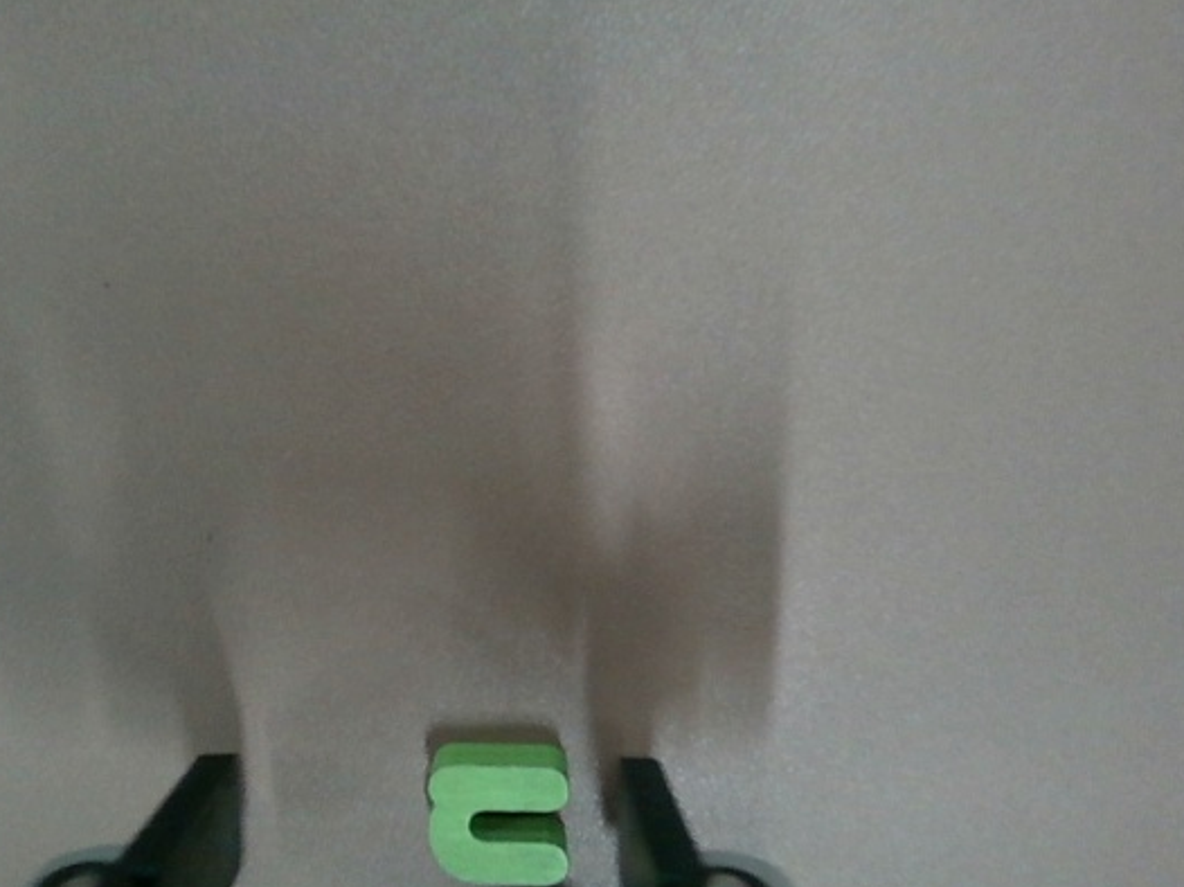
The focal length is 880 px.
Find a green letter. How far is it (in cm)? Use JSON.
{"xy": [498, 809], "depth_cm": 15.1}
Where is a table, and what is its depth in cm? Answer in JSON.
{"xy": [878, 284], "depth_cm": 13.3}
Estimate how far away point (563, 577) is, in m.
0.146
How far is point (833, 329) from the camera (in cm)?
13.5
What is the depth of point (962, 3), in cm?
12.4
